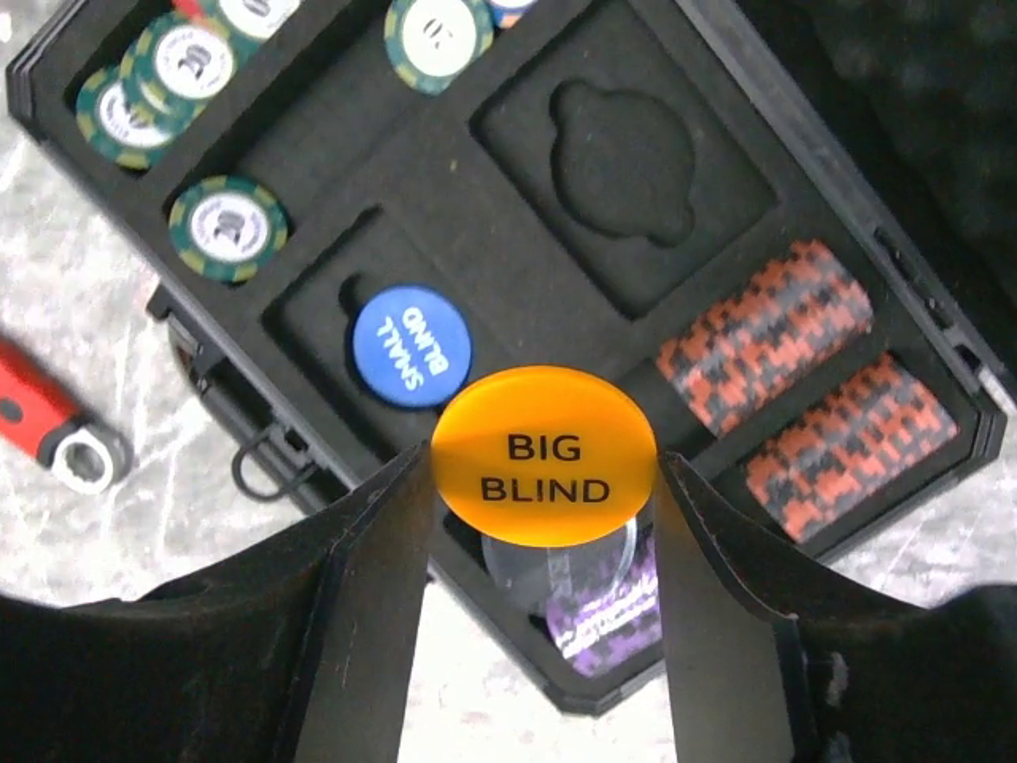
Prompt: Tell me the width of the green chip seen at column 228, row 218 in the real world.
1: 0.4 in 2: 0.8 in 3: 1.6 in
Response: 3

